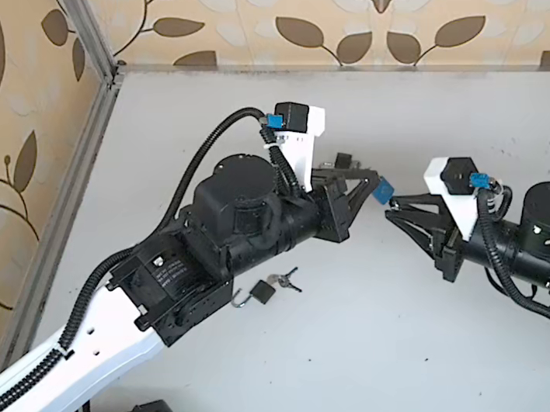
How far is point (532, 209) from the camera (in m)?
0.551
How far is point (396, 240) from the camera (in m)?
0.680
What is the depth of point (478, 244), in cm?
61.9
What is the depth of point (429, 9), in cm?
114.5
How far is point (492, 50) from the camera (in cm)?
122.3
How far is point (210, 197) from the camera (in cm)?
47.5
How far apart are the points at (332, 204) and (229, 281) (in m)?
0.122
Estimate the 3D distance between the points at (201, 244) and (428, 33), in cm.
80.7
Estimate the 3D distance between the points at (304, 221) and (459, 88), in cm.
72.8
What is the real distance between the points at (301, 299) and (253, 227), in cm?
45.2
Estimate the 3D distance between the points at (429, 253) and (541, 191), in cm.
15.9
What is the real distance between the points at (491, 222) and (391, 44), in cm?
66.6
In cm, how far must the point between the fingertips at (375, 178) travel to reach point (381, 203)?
3.2
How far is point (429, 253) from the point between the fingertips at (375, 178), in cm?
10.7
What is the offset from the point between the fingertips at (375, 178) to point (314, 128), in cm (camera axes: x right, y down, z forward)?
-6.8, -5.8, -6.1
